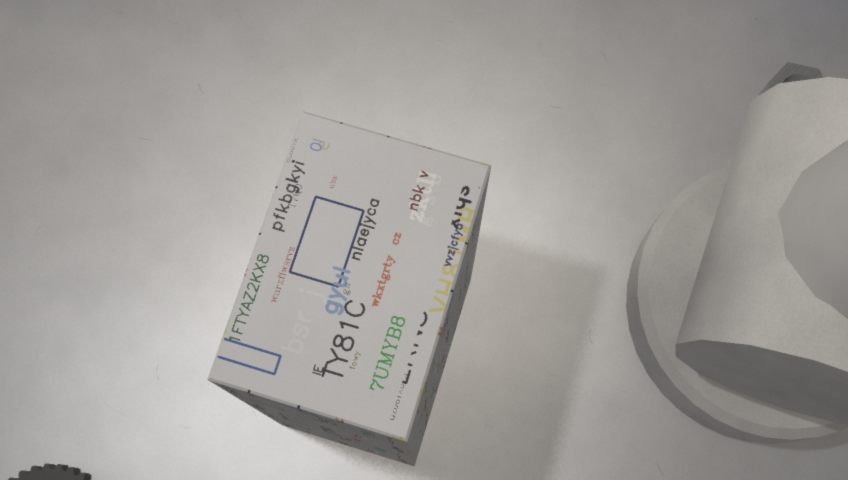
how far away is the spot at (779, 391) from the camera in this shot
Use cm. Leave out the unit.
39.6

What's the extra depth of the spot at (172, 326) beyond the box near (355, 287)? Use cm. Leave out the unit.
16.6

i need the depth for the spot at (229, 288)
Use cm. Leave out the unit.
48.7

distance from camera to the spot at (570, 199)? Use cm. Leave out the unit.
49.7

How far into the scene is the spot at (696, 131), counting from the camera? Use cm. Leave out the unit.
50.5

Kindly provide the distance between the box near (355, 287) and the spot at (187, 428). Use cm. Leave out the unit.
18.9

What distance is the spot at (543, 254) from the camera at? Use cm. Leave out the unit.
49.0

